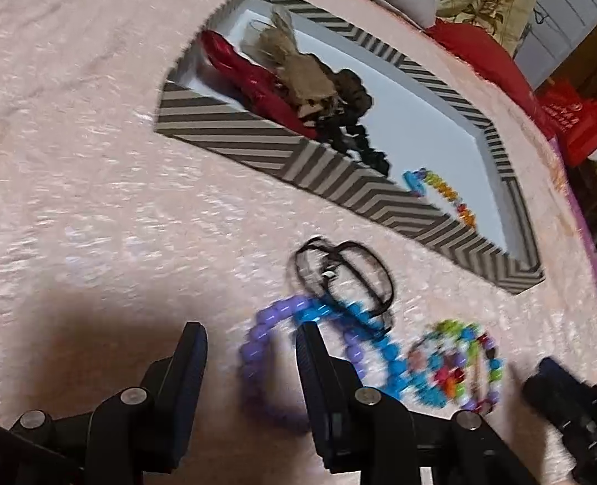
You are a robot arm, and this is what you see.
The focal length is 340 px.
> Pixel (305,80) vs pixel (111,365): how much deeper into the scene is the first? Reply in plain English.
3.6 in more distance.
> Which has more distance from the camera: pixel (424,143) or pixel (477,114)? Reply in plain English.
It would be pixel (477,114).
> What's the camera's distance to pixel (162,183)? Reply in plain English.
I'd say 6.5 in.
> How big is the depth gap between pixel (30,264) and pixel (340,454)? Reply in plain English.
Roughly 2.0 in.
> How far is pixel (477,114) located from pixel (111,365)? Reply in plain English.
I get 17.5 in.
